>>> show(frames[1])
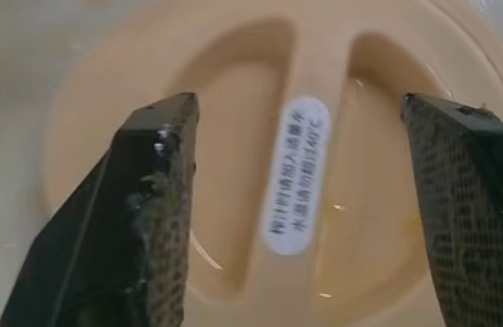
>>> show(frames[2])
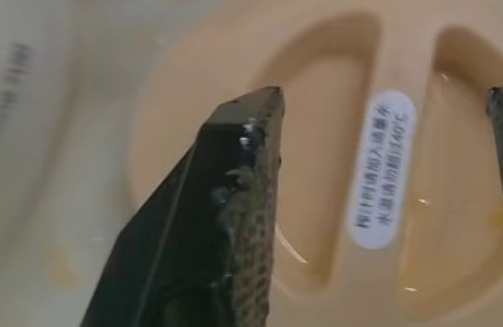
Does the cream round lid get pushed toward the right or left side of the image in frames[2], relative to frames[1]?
Right
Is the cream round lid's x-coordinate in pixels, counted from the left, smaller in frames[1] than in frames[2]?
Yes
